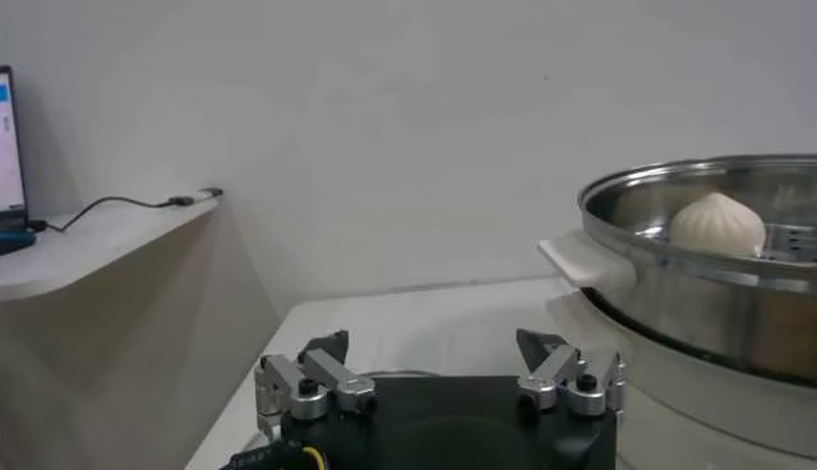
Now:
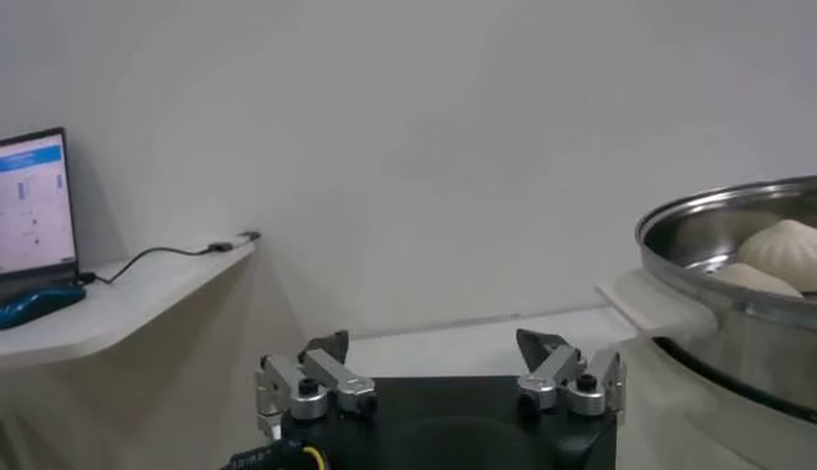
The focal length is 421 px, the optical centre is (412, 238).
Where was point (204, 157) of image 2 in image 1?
[166, 108]
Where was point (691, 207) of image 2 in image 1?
[630, 180]
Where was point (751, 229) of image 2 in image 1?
[683, 202]
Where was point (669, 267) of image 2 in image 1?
[601, 226]
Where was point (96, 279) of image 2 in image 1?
[47, 227]
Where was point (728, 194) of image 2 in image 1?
[664, 169]
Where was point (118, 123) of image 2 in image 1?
[71, 65]
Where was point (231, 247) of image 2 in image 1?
[192, 201]
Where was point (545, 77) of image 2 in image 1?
[512, 49]
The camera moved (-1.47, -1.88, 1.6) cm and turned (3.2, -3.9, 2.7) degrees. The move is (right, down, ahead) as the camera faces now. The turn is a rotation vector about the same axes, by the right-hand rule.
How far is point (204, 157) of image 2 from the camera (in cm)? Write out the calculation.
Same point in image 1: (166, 108)
Lens distortion: small
Corrected for the turn = (166, 108) rotated by (-3.2, 3.9, -2.7) degrees = (201, 148)
Disparity in y = 148 − 157 = -9 px, too small to triangulate
Depth ≈ 70.7 cm
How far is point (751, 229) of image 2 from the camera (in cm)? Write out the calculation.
Same point in image 1: (683, 202)
Lens distortion: small
Corrected for the turn = (683, 202) rotated by (-3.2, 3.9, -2.7) degrees = (723, 210)
Disparity in x = 723 − 751 = -28 px
Pixels from centre = 723 − 412 = 311 px
Depth = (focal length × move right − pixels from centre × move ahead) / disparity = (421 × (-1.47) − 311 × 1.6) / (-28) = (-618.87 − 497.6) / (-28) = -1116.47 / (-28) = 39.9 cm
